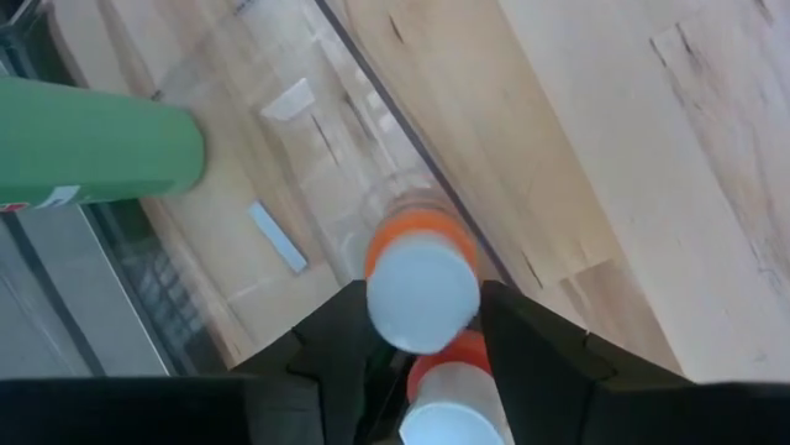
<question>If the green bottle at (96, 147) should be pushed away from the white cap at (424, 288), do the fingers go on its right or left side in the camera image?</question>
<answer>Right.</answer>
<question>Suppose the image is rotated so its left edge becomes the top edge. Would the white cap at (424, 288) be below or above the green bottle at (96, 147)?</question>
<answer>Below.</answer>
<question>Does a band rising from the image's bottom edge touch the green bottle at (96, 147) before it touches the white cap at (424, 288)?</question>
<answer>No.</answer>
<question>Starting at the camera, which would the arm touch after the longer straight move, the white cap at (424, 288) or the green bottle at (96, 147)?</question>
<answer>The green bottle.</answer>
